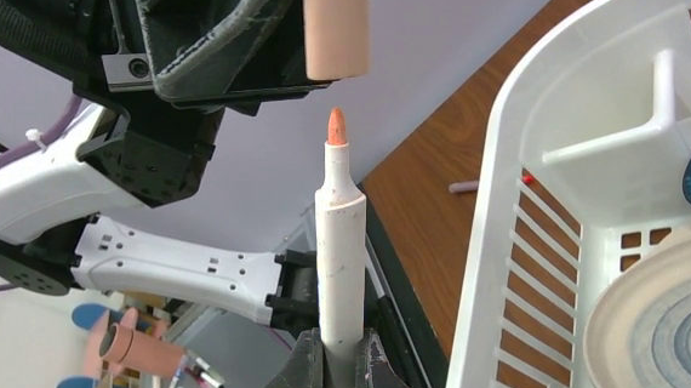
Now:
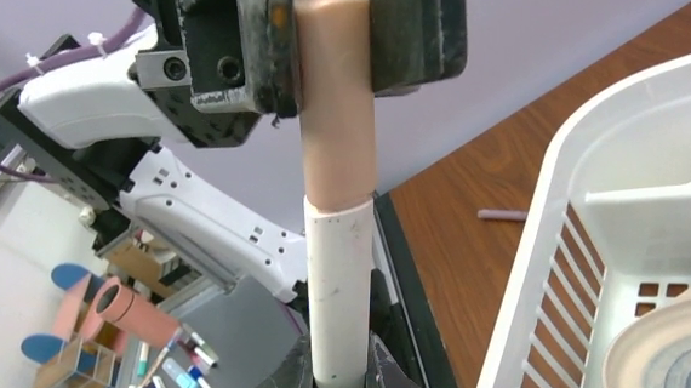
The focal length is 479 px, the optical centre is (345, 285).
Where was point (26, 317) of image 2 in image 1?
[55, 362]
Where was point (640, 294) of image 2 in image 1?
[623, 246]
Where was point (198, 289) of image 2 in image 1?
[196, 312]
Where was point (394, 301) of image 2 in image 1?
[381, 294]
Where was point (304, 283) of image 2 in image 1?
[275, 293]
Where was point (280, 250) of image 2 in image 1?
[241, 272]
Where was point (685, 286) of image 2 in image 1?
[668, 231]
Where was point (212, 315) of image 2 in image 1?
[213, 337]
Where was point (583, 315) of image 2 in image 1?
[562, 283]
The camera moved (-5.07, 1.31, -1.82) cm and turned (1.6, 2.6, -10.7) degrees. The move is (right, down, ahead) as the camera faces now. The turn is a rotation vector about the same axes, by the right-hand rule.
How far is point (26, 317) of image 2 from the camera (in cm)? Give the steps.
Same point in image 1: (55, 362)
Lens distortion: small
Without the rotation = (55, 362) rotated by (-1.6, -2.6, 10.7) degrees = (13, 319)
Parallax in x = 13 − 26 = -13 px
Pixels from centre = 13 − 345 = -332 px
Depth = (focal length × move right − pixels from centre × move ahead) / parallax = (479 × (-5.07) − (-332) × (-1.82)) / (-13) = (-2428.53 − 604.24) / (-13) = -3032.77 / (-13) = 233.3 cm
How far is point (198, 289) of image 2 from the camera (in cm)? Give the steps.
Same point in image 1: (196, 312)
Lens distortion: small
Without the rotation = (196, 312) rotated by (-1.6, -2.6, 10.7) degrees = (168, 295)
Parallax in x = 168 − 198 = -30 px
Pixels from centre = 168 − 345 = -177 px
Depth = (focal length × move right − pixels from centre × move ahead) / parallax = (479 × (-5.07) − (-177) × (-1.82)) / (-30) = (-2428.53 − 322.14) / (-30) = -2750.67 / (-30) = 91.7 cm
